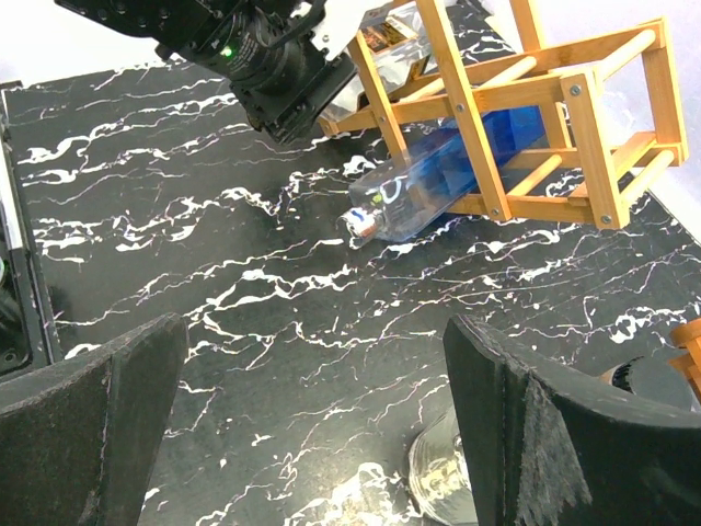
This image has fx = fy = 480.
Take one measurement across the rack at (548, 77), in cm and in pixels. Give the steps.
Physical size ≈ 28.7 cm
Edge pixels: (367, 97), (684, 124)
Size in the image = √((684 − 367)² + (124 − 97)²) = 318 px
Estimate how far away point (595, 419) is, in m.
0.069
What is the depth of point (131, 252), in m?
0.478
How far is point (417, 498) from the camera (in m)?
0.390
